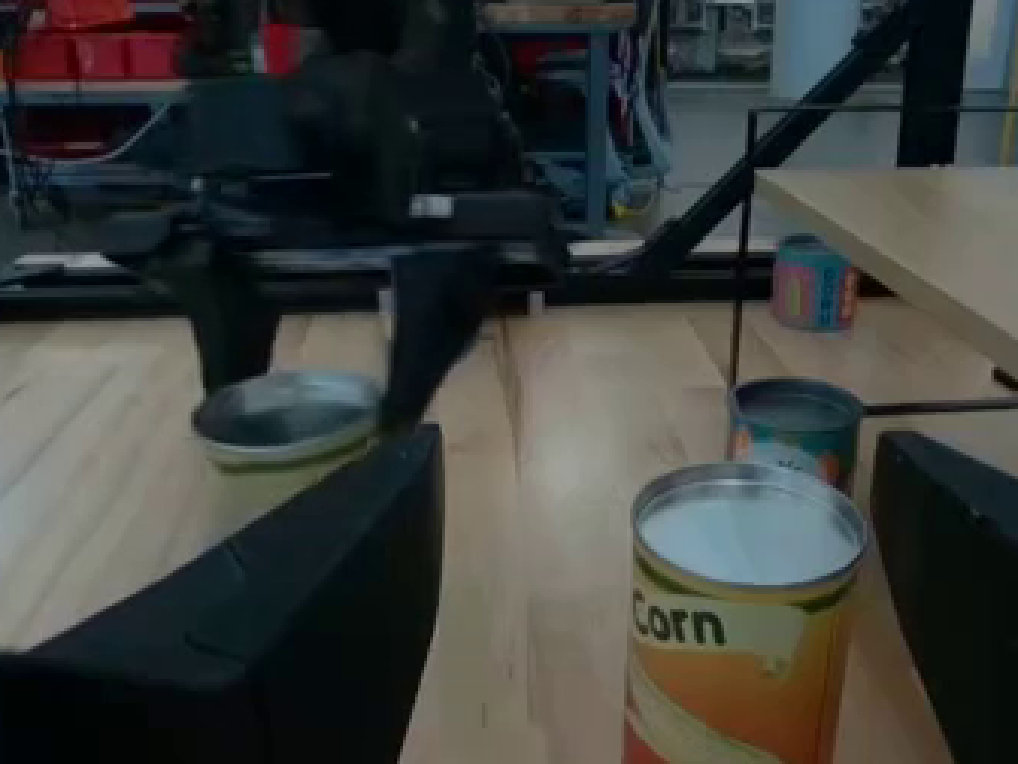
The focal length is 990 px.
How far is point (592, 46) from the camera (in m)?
2.936
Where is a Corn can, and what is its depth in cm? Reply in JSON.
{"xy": [737, 650], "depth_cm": 26.8}
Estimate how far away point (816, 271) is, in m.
0.710
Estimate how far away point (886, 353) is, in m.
0.681
